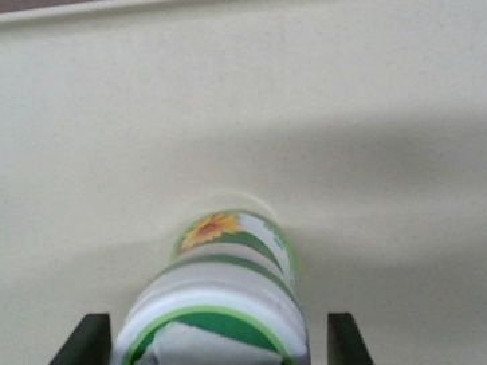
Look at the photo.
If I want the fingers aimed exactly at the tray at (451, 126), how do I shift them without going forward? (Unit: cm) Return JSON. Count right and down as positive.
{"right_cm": 8.8, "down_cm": -5.6}
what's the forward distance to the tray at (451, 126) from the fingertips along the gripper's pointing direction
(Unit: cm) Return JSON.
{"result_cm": 5.8}
